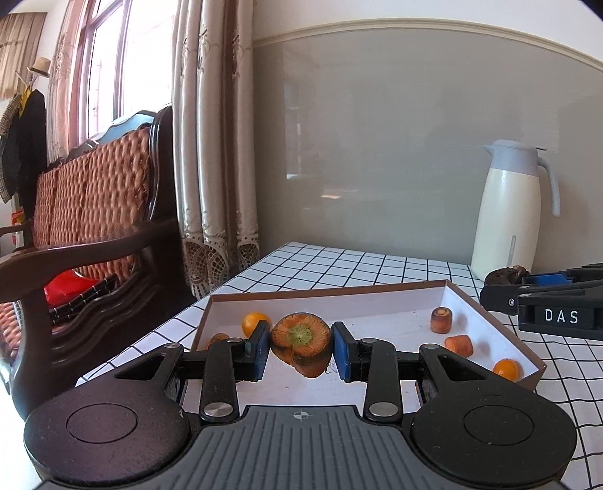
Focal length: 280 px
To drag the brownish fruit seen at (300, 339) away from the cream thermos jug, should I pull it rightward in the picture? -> No.
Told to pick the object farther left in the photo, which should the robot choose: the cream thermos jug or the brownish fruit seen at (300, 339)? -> The brownish fruit.
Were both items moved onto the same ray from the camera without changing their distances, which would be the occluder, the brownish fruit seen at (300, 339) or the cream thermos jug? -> The brownish fruit.
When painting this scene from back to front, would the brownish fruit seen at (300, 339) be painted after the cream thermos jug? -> Yes.
